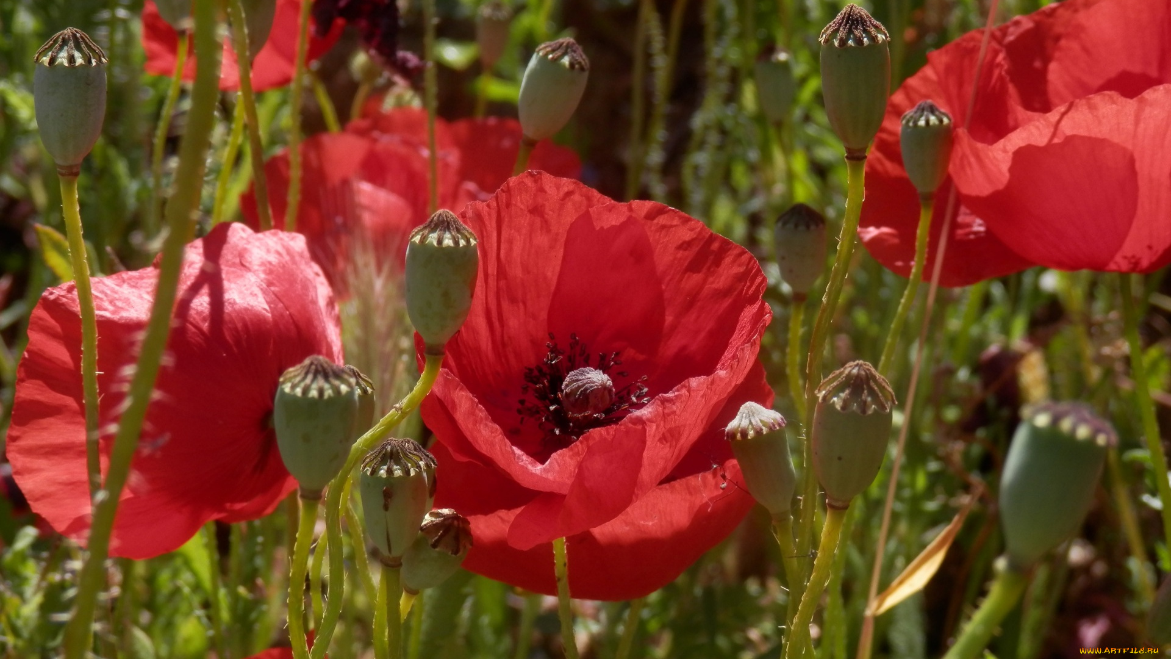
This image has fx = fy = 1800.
The direct distance between the poppy flower center at x=576, y=393 and the point at x=1049, y=165 works out to 0.081 m.
Looking at the poppy flower center at x=576, y=393 and the poppy seed capsule at x=1051, y=478, the one further back is the poppy flower center.
In this image, the depth of the point at x=53, y=364 is roughly 0.269 m.
Measured from the camera, the closer of the point at x=933, y=160 and the point at x=296, y=410 is the point at x=296, y=410.
